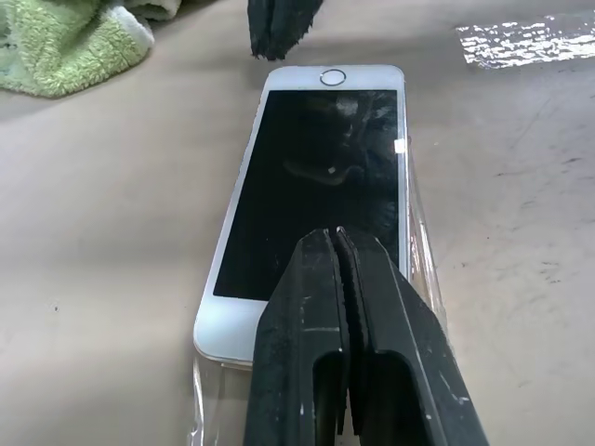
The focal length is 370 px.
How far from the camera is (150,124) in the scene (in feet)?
0.563

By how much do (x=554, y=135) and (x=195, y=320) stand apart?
14.1cm

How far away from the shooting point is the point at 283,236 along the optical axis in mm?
112

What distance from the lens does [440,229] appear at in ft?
0.382

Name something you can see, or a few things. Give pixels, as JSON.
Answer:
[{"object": "clear case", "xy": [420, 242]}]

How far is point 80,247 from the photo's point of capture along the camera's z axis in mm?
128

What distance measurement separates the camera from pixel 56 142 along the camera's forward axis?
6.82 inches

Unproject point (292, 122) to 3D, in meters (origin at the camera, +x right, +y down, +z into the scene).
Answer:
(-0.002, -0.039, 0.141)

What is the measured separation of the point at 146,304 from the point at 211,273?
23 millimetres

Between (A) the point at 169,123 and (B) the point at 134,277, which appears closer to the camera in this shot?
(B) the point at 134,277

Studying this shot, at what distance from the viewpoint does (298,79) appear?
15.3 cm

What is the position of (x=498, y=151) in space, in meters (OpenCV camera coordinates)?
(0.074, -0.026, 0.134)

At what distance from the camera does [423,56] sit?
182 mm

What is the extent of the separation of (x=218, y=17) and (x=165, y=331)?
219 mm

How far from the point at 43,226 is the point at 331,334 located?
5.10 inches

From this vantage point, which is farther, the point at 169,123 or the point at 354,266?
the point at 169,123

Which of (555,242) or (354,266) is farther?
(555,242)

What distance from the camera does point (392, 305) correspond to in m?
0.065
